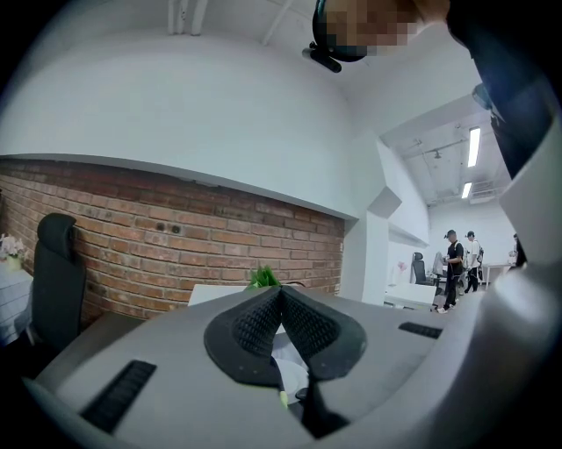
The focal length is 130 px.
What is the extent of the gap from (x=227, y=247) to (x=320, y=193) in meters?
0.537

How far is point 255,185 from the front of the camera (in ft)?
1.700

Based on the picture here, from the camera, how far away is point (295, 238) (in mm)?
741

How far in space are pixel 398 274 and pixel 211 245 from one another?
2.136 meters

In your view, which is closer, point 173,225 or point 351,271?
point 173,225

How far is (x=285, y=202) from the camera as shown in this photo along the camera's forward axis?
2.414ft

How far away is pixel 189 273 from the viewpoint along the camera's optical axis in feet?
1.560

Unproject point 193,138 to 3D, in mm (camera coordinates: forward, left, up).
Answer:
(415, 345, 331)

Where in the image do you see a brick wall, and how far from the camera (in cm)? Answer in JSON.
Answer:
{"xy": [175, 229], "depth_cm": 47.0}

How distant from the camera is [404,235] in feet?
5.285

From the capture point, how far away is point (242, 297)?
0.085 metres

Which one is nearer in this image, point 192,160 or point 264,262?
point 192,160

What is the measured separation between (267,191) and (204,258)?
40.0cm

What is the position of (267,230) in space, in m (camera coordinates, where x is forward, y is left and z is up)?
(0.668, 0.070, -0.039)

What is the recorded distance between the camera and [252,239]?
2.054ft

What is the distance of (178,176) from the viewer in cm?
45.1

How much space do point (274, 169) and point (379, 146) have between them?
0.902 metres

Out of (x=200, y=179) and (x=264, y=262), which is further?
(x=264, y=262)

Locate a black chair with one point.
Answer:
(58, 262)
